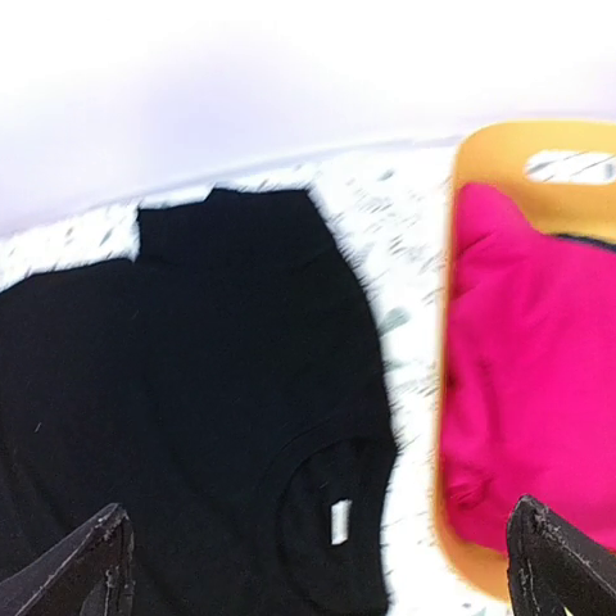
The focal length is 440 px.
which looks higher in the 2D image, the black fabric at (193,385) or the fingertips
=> In the 2D image, the black fabric at (193,385) appears higher than the fingertips.
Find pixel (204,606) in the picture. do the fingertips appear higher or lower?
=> In the picture, the fingertips appear higher than pixel (204,606).
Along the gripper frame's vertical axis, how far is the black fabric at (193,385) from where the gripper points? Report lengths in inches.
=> Move the gripper 5.5 inches down.
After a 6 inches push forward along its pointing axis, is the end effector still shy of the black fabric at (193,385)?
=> Yes
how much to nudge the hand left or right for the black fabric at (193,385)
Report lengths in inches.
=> Looks like 4.3 inches to the left.
